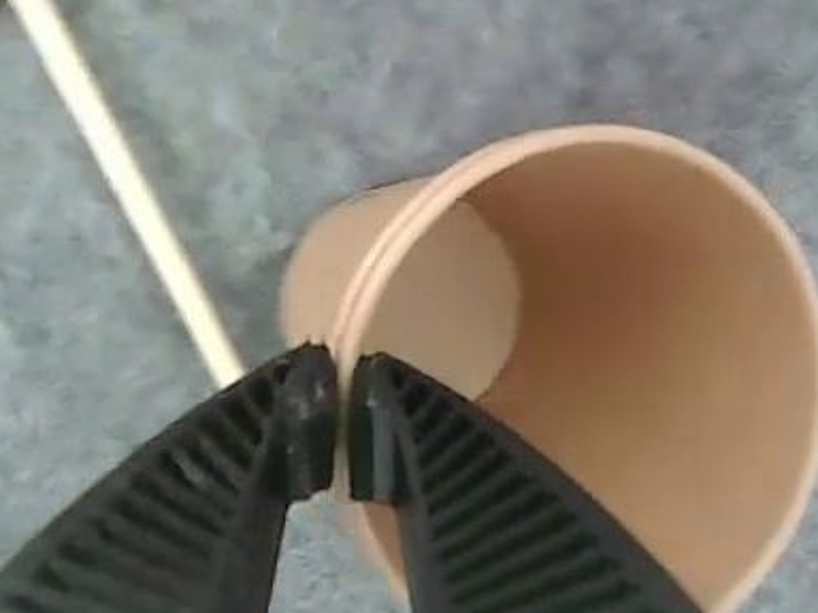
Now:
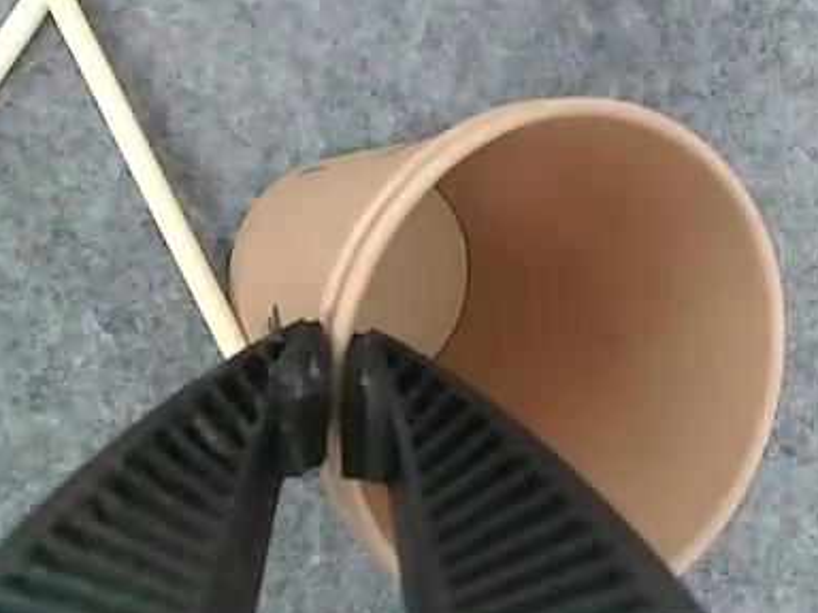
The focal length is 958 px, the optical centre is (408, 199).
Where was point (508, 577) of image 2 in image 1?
on the gripper
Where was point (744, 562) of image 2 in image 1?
out of view
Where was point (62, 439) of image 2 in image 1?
out of view
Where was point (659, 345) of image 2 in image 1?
hidden
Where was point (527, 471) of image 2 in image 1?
on the gripper
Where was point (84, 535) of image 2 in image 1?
on the gripper
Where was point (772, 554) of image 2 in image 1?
out of view
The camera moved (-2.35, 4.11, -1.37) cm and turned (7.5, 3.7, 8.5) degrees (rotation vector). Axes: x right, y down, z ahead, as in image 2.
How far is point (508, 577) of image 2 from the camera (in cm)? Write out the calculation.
In image 1: it moves with the camera, so can't triangulate
Depth ≈ 8.6 cm
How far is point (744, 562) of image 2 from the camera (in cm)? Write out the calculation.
In image 1: out of view, so can't triangulate
Depth ≈ 25.8 cm
